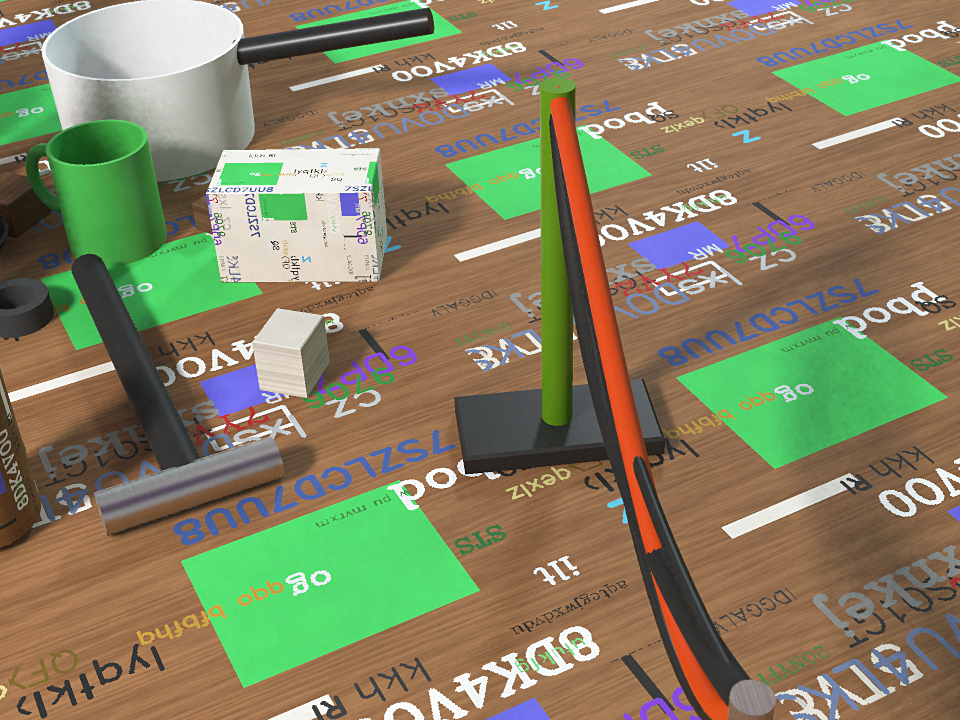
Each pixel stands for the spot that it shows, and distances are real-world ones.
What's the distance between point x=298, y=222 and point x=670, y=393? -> 300 millimeters
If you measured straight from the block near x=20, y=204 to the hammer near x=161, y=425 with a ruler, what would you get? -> 328 millimeters
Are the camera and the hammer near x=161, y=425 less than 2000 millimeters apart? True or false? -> true
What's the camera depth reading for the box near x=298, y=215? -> 986 millimeters
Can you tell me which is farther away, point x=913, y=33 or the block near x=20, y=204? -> point x=913, y=33
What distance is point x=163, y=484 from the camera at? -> 806 millimeters
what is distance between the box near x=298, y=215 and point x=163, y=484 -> 260 millimeters
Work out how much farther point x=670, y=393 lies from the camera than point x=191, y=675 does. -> 179 millimeters
